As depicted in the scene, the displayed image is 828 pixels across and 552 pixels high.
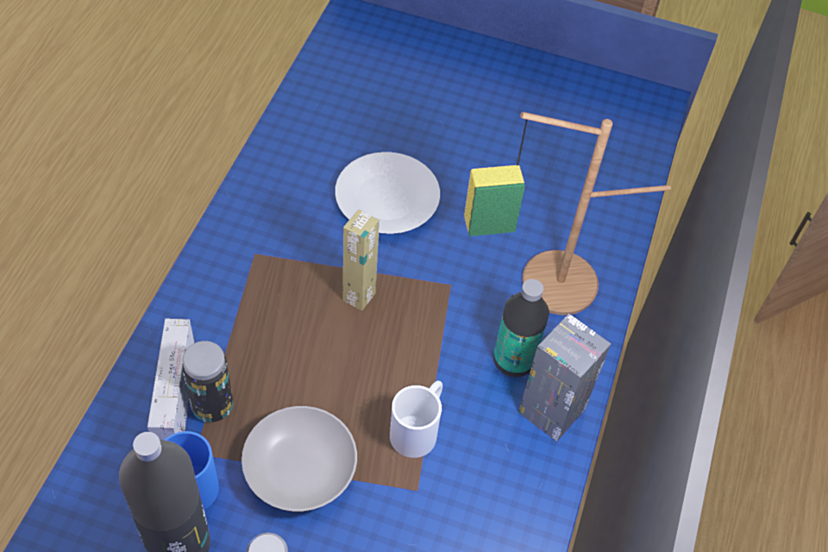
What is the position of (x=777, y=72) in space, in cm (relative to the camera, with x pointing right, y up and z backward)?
(52.0, 29.2, -154.3)

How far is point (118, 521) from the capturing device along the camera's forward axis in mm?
1518

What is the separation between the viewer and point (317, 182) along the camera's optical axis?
6.212 ft

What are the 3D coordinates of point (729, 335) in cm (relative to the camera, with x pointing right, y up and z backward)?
(37.4, -7.0, -127.8)

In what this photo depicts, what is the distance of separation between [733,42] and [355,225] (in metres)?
2.335

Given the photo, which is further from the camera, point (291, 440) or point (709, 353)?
point (291, 440)

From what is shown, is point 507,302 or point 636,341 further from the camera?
point 636,341

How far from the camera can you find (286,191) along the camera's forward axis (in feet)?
6.162

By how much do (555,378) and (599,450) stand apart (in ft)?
3.869

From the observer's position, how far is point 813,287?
2882 millimetres

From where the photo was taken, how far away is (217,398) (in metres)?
1.558

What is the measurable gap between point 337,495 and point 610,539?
1.640ft

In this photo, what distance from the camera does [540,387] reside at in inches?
61.41

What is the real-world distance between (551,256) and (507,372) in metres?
0.240

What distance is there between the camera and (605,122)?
4.842ft

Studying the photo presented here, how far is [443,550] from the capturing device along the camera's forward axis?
4.989 feet

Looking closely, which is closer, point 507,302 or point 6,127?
point 507,302
